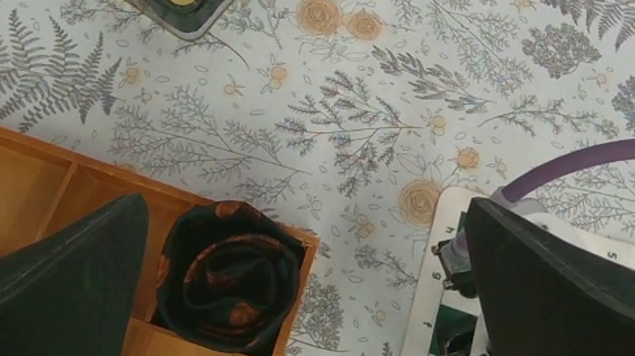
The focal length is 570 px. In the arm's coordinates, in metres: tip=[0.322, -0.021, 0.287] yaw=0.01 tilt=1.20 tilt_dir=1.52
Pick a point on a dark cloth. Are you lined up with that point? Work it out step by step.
Dark cloth: pixel (227, 279)
Going straight down, the gripper lands at: (264, 279)
Gap right in the image ≈ -0.024 m
Gap up in the image ≈ 0.000 m
Image right, in the arm's axes = (cos(yaw), sin(yaw)) = (cos(0.01), sin(0.01)) = (1.000, 0.010)
Image up, in the arm's axes = (-sin(yaw), cos(yaw)) = (-0.010, 1.000)
Move = gap right × image right + gap up × image up = -0.024 × (1.000, 0.010) + 0.000 × (-0.010, 1.000) = (-0.024, 0.000) m
Goal = tip + move = (0.322, -0.021) + (-0.024, 0.000) = (0.298, -0.021) m
Distance to move = √((-0.024)² + 0.000²) = 0.024 m
Lined up (within 0.02 m)? 0.024 ≥ 0.02, so no
